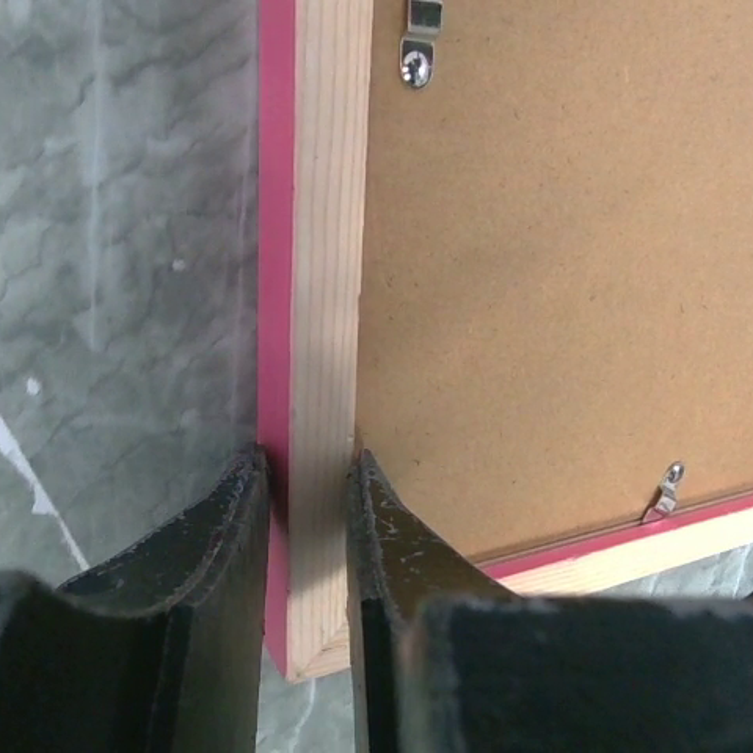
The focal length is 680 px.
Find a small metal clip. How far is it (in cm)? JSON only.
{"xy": [664, 505], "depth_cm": 20.2}
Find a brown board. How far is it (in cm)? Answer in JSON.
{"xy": [687, 231], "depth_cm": 17.2}
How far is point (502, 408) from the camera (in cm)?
16.5
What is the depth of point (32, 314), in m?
0.125
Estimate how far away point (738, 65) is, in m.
0.164
